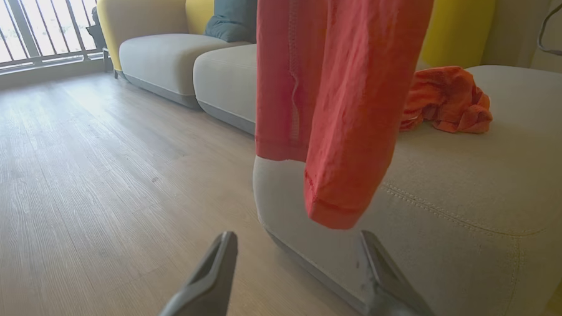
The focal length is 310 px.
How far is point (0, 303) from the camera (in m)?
0.70
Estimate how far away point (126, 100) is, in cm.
209.4
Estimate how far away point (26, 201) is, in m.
1.07
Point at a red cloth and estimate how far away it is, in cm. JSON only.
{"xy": [446, 101], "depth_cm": 51.4}
